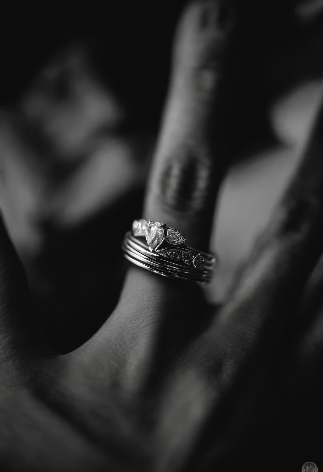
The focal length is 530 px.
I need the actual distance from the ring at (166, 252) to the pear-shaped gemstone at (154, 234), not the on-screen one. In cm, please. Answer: About 0.5 centimeters.
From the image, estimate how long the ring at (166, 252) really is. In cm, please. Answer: About 2.0 centimeters.
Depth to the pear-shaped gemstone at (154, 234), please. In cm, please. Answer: About 11.1 centimeters.
